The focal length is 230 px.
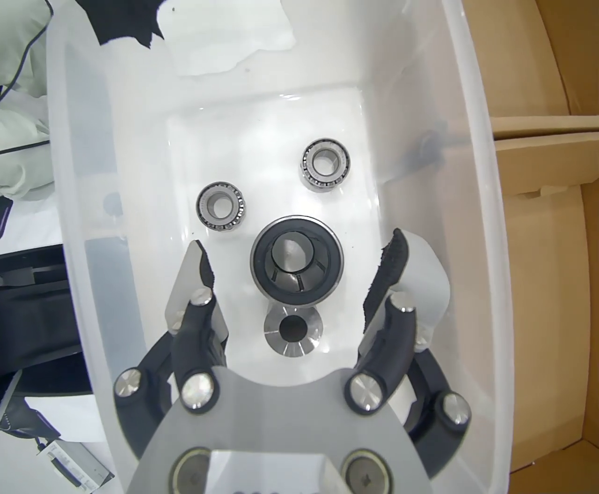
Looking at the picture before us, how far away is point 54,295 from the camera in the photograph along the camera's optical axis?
0.441 metres

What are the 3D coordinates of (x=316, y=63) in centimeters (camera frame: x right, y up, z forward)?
(1.7, 12.7, 15.6)

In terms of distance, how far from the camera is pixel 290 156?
0.614ft

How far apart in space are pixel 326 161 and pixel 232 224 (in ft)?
0.297

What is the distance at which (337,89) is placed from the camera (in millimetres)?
183

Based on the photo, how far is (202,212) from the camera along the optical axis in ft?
0.570

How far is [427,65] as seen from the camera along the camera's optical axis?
0.365ft

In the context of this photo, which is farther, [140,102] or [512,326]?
[140,102]

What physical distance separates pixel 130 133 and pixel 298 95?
0.145 metres

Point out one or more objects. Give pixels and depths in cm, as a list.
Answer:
- small metal collet [293, 328]: 14.1 cm

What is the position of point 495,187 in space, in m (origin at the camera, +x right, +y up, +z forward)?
(0.089, 0.022, 0.092)

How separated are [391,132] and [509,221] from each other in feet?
0.455

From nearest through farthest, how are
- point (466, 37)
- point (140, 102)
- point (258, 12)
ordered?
point (466, 37) → point (258, 12) → point (140, 102)

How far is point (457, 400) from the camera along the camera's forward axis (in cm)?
6.7

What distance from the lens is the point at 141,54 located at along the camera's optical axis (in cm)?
12.3

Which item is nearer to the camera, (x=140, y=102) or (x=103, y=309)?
(x=103, y=309)

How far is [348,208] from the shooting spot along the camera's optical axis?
7.39 inches

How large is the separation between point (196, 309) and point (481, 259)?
0.414 feet
